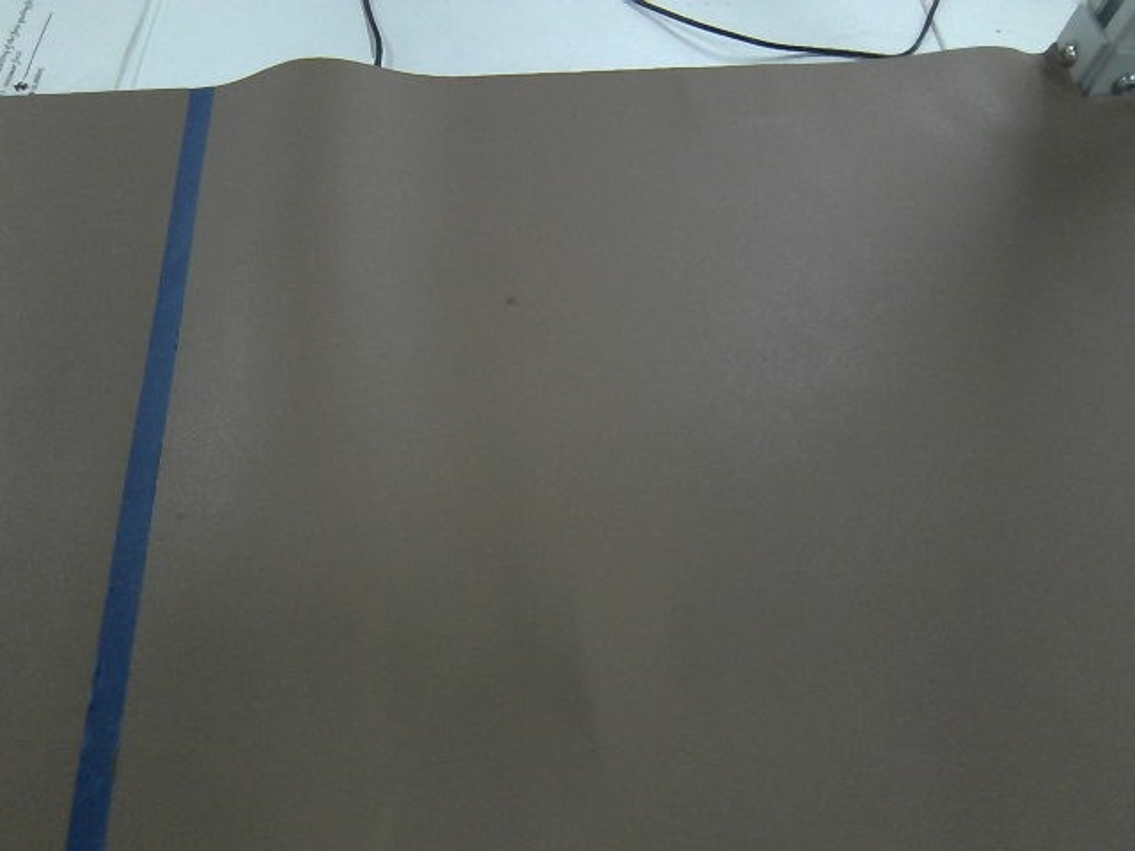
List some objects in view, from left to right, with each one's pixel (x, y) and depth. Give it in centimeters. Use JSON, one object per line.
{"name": "blue tape strip", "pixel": [89, 818], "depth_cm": 21.9}
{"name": "metal bracket", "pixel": [1096, 45], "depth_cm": 33.4}

